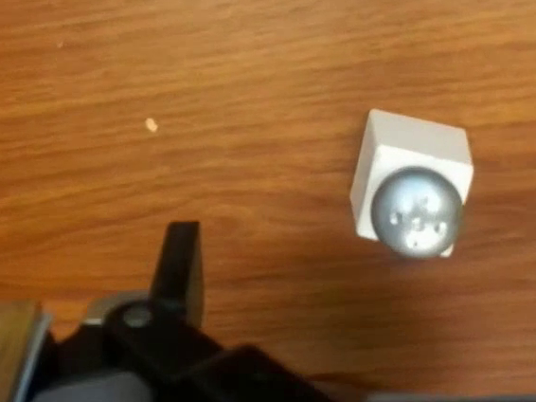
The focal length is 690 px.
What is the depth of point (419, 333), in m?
0.29
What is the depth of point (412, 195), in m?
0.20
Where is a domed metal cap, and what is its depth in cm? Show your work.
Position in the image: (418, 200)
Edges: (417, 167), (417, 257)
Apparent size = 257 - 167 = 90 px
True size: about 2.6 cm
Distance = focal length * true size / apparent size = 690 * 2.6 / 90 = 19.9 cm
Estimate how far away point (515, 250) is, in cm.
27.3
